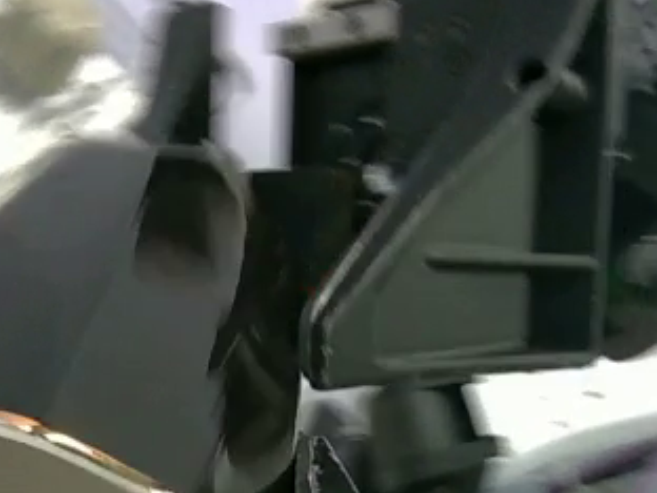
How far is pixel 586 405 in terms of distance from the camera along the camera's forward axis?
18.75 inches

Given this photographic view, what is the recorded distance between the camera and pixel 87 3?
577 millimetres

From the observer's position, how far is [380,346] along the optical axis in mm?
151

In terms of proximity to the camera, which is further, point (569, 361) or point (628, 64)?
point (628, 64)

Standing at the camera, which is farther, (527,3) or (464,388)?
(464,388)

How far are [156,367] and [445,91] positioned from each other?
5.11 inches

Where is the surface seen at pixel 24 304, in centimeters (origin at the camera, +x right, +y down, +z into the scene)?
(-4.0, 0.8, 10.7)

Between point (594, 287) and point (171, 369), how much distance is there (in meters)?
0.112

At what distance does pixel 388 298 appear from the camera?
152 millimetres

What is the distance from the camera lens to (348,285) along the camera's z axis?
0.481 feet

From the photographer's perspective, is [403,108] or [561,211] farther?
[403,108]

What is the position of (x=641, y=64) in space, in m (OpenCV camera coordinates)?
(0.097, -0.056, 0.266)

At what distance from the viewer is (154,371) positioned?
10.9 centimetres

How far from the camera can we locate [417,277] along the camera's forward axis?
159 millimetres

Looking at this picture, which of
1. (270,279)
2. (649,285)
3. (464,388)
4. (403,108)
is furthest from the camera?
(464,388)

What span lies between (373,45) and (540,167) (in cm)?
7.2

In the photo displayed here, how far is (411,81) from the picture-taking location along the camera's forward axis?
222 mm

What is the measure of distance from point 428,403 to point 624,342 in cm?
17.6

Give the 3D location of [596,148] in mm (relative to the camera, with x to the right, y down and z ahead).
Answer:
(60, -21, 189)

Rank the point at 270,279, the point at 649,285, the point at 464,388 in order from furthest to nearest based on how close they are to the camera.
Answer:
the point at 464,388
the point at 649,285
the point at 270,279

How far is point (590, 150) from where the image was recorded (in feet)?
0.623

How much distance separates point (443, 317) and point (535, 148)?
0.169 ft
